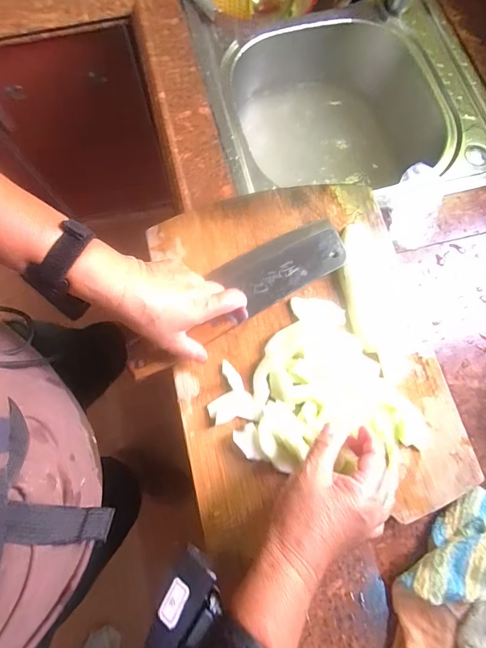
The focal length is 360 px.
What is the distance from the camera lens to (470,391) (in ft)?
1.474

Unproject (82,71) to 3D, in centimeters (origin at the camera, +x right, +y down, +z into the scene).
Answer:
(-30.5, -48.1, 60.6)

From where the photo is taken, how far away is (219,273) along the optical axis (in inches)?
16.55

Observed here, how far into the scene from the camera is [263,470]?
393mm

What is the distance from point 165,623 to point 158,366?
0.201m

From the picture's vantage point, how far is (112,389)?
1033 mm

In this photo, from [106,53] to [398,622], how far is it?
89.6cm

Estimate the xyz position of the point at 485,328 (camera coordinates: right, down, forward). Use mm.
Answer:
(296, 1, 463)

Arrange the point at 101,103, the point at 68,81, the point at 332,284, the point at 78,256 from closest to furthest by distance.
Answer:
1. the point at 78,256
2. the point at 332,284
3. the point at 68,81
4. the point at 101,103

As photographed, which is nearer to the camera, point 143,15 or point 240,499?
point 240,499

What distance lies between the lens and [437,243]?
1.554 feet

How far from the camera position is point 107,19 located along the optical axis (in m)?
0.510

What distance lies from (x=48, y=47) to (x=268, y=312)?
58.9 cm

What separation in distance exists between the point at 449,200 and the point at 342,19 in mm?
353

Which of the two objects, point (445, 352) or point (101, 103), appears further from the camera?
point (101, 103)

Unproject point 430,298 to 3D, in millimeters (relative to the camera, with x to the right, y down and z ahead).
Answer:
(231, -36, 461)

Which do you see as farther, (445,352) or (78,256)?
(445,352)

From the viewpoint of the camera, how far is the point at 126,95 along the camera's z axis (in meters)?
0.689

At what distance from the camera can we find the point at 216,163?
0.478 meters

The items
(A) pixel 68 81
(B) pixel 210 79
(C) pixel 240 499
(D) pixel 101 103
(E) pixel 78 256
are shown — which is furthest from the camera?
(D) pixel 101 103

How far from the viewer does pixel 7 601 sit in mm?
252

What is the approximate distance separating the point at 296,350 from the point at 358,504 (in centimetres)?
15.2

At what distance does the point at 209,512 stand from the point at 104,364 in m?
0.372
